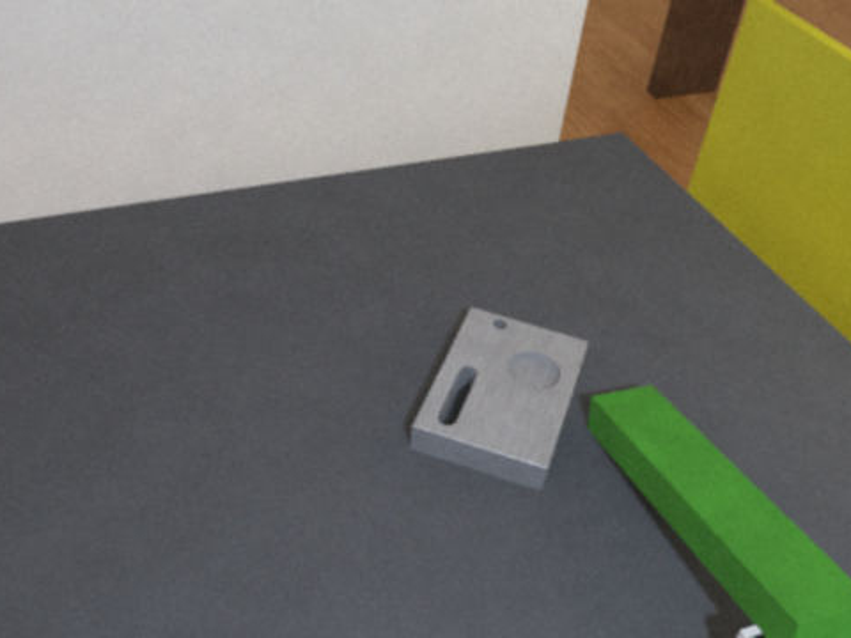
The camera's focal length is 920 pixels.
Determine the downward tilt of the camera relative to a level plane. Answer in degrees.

41

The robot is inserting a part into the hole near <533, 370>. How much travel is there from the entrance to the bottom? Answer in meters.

0.007

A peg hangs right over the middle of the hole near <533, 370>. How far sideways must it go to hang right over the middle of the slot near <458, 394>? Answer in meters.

0.071

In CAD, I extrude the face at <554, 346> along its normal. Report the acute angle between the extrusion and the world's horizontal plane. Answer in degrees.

89

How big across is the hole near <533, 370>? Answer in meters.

0.045

